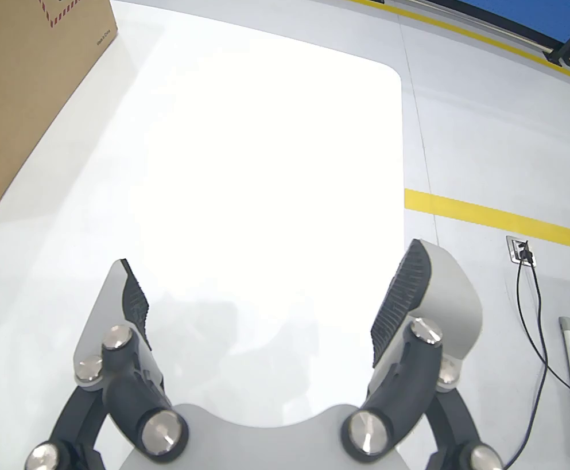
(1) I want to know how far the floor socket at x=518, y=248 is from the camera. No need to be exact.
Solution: Approx. 104cm.
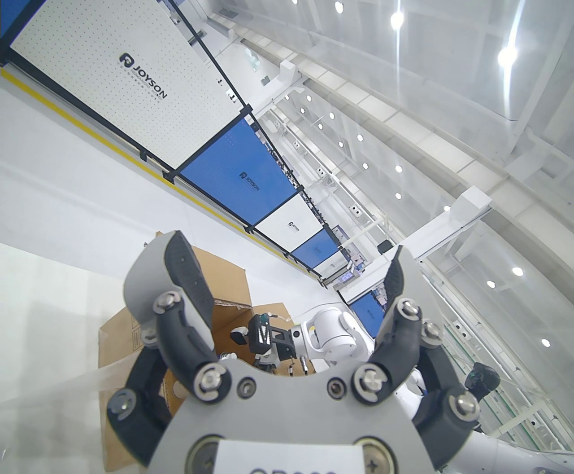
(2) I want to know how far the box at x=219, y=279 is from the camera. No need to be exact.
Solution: Approx. 55cm.
